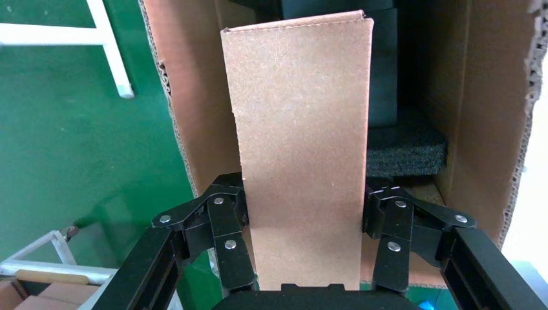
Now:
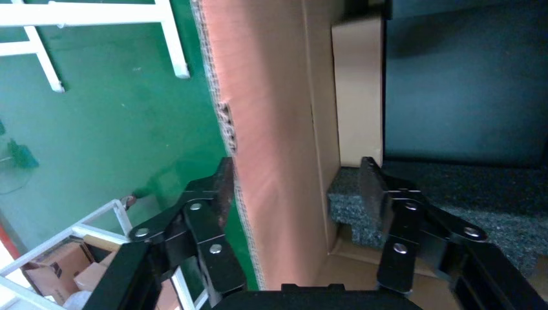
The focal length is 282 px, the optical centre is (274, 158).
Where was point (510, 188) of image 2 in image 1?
[375, 139]
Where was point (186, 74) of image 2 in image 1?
[130, 94]
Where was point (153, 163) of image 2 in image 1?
[97, 188]
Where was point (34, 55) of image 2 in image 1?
out of view
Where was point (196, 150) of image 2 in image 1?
[143, 170]
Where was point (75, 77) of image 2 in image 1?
[4, 104]
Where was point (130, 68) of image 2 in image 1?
[70, 92]
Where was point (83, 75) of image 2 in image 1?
[14, 101]
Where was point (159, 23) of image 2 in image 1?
[101, 46]
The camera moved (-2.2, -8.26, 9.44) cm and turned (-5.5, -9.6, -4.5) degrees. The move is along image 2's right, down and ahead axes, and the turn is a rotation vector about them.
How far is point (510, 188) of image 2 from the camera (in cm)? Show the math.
Same point in image 1: (375, 139)
Lens distortion: small
Without the rotation = (375, 139) rotated by (5.5, 9.6, 4.5) degrees = (436, 120)
Disparity in x = 436 - 510 = -74 px
Pixels from centre = 436 - 274 = 162 px
Depth = (focal length · move right - pixels from centre · move ahead) / disparity = (282 · (-2.2) - 162 · 9.44) / (-74) = (-620.4 - 1529.28) / (-74) = -2149.68 / (-74) = 29.0 cm
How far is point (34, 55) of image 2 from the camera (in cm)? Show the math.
Same point in image 1: out of view, so can't triangulate
Depth ≈ 157.1 cm
